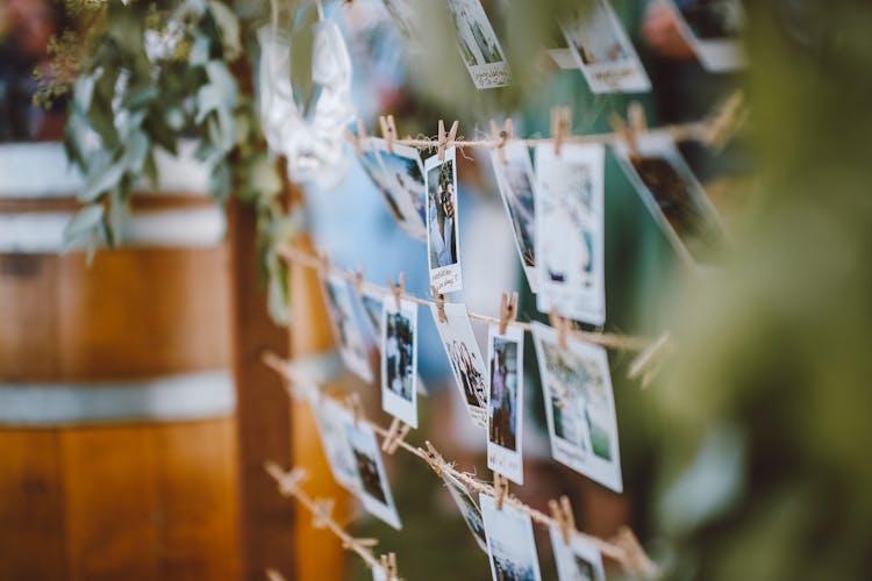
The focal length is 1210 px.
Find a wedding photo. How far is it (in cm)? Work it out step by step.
Pixel: (506, 403)
Endpoints: (506, 329), (507, 478)
Apparent size = sqrt((507 - 506)**2 + (478 - 329)**2) = 149 px
Actual size ~ 8.3 cm
Depth = focal length * actual size / apparent size = 1210 * 8.3 / 149 = 67.4 cm
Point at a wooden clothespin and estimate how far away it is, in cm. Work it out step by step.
Pixel: (727, 121)
Endpoints: (709, 148), (743, 93)
Apparent size = sqrt((743 - 709)**2 + (148 - 93)**2) = 65 px
Actual size ~ 2.7 cm
Depth = focal length * actual size / apparent size = 1210 * 2.7 / 65 = 50.3 cm
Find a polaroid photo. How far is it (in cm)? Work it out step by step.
Pixel: (572, 231)
Endpoints: (570, 143), (574, 320)
Apparent size = sqrt((574 - 570)**2 + (320 - 143)**2) = 177 px
Actual size ~ 8.8 cm
Depth = focal length * actual size / apparent size = 1210 * 8.8 / 177 = 60.2 cm
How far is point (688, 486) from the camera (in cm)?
51.5
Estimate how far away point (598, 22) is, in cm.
56.9
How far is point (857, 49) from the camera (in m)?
0.457
